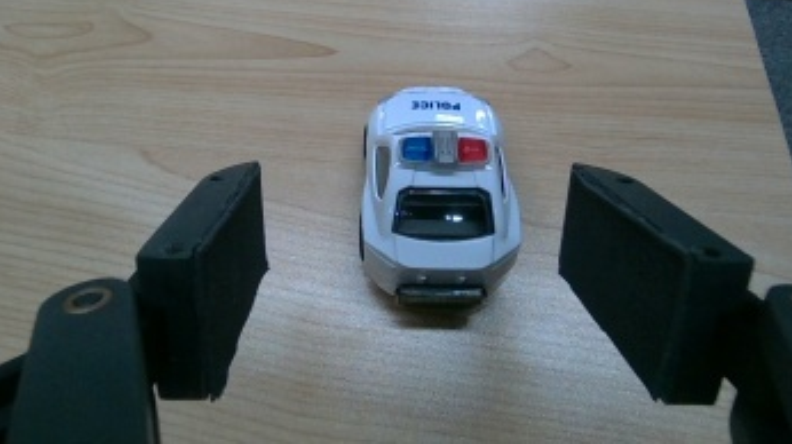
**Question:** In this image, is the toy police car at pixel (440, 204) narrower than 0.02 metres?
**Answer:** No

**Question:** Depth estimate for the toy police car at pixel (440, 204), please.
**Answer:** Depth: 120 millimetres.

